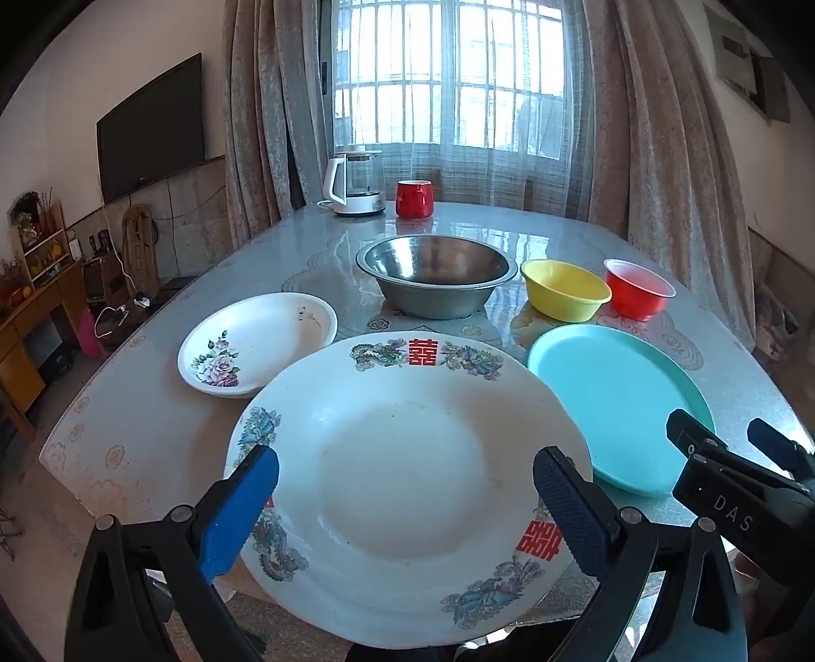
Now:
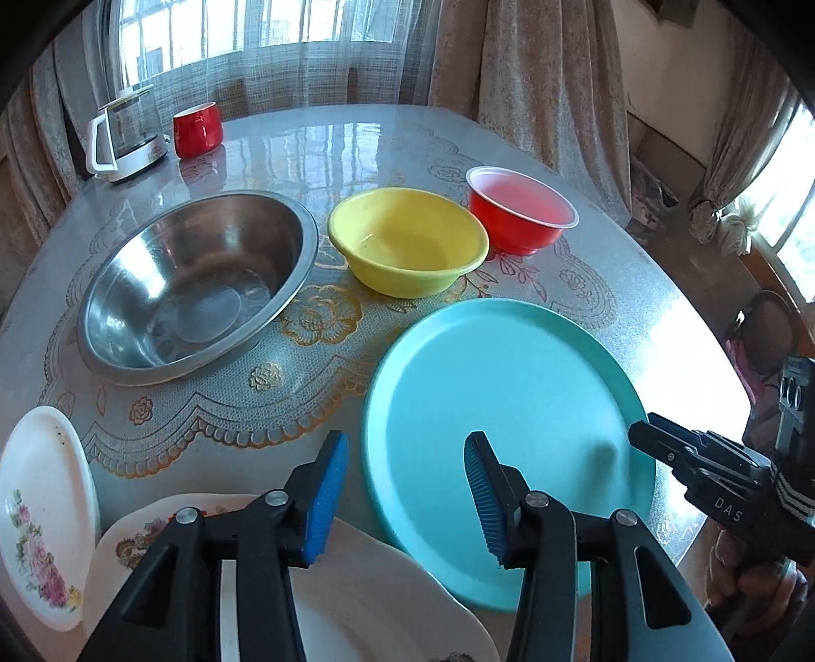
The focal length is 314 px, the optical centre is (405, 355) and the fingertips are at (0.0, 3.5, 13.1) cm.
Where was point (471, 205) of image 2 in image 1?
[607, 280]
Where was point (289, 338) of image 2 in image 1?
[487, 319]
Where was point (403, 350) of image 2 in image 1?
[555, 334]
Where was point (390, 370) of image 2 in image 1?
[546, 340]
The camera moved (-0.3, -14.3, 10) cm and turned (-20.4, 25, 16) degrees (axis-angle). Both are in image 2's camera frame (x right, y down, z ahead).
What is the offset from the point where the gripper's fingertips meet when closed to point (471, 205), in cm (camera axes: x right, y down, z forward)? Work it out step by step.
In image 1: (607, 280)
Lens distortion: too large to triangulate
Depth ≈ 26.4 cm
Right of the camera ≈ 6.2 cm
Down from the camera ≈ -14.0 cm
Offset = (right, down, depth) - fingertips = (6.2, -14.0, 26.4) - (0.0, 3.5, 13.1) = (6.2, -17.5, 13.3) cm
Would closing now pinch that exact spot? no
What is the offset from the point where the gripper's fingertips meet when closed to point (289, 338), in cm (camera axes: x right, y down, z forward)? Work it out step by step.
In image 1: (487, 319)
Lens distortion: small
With the camera's turn undone = (487, 319) rotated by (20.4, -25, -16) degrees = (317, 192)
Shift in y = 192 - 338 = -146 px
Pixels from centre = 192 - 355 = -163 px
Depth = (focal length * move down - pixels from centre * move ahead) / shift = (314 * (-14.3) - (-163) * 10) / (-146) = (-4490.2 - (-1630)) / (-146) = -2860.2 / (-146) = 19.6 cm
Right of the camera ≈ -7.7 cm
Down from the camera ≈ -1.1 cm
Offset = (right, down, depth) - fingertips = (-7.7, -1.1, 19.6) - (0.0, 3.5, 13.1) = (-7.7, -4.6, 6.5) cm
Would closing now pinch that exact spot? no
